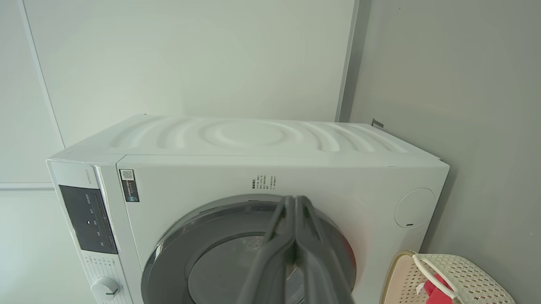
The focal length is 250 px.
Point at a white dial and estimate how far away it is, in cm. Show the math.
Pixel: (106, 287)
Opposite edges: (95, 281), (114, 296)
Size in the image = sqrt((114 - 95)^2 + (296 - 281)^2) = 24 px
True size ≈ 4.3 cm
Depth = focal length * true size / size in the image = 250 * 4.3 / 24 = 44.8 cm
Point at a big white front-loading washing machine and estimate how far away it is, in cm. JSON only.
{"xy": [173, 182], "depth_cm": 35.8}
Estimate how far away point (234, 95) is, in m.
0.883
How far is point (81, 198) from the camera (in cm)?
36.0
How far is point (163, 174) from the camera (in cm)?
35.2
